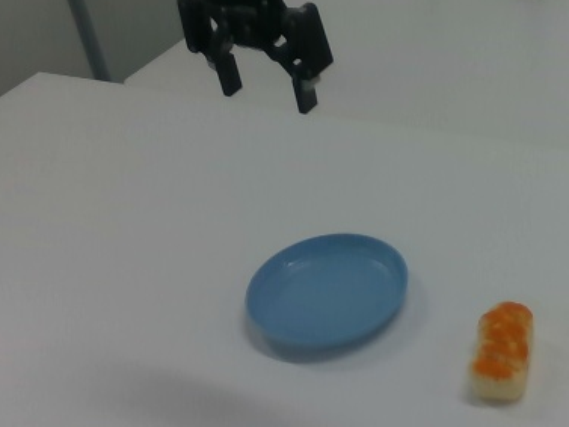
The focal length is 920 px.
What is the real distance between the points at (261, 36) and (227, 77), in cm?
9.3
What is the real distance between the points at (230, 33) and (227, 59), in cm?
4.9
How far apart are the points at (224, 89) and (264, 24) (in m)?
0.109
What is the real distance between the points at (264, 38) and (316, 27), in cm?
4.7
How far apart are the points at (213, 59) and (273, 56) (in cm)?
8.4
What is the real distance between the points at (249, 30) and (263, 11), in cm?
2.3
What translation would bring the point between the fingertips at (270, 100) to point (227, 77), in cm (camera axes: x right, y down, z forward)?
-4.2, -2.2, 0.6
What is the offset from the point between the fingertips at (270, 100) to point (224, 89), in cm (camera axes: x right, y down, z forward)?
-4.6, -1.1, 1.0
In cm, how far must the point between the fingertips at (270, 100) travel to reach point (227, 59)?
5.7
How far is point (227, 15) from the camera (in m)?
0.810
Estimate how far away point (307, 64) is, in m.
0.792
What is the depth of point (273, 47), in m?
0.798
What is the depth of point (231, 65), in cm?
87.3
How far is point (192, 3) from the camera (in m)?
0.831
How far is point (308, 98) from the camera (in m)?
0.826
